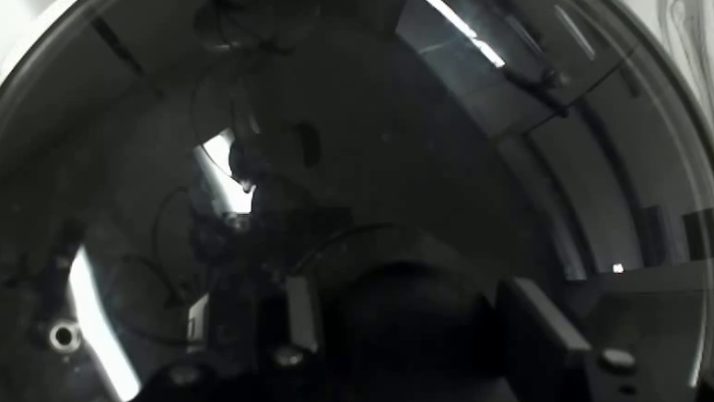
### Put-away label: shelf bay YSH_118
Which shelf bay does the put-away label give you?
YSH_118

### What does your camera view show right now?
A dark, shiny round surface fills most of the view, reflecting bright lights and parts of the room, with gripper parts along the bottom edge.

### Work out how far pixel (409, 295) is from the camera's viewpoint.
15.4 centimetres

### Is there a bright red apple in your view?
No, there is no red apple in view.

### Estimate the depth separation of pixel (417, 99) relative to the dark knob at pixel (410, 319).
5.4 centimetres

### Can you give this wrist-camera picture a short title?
Glossy Round Surface with Reflections

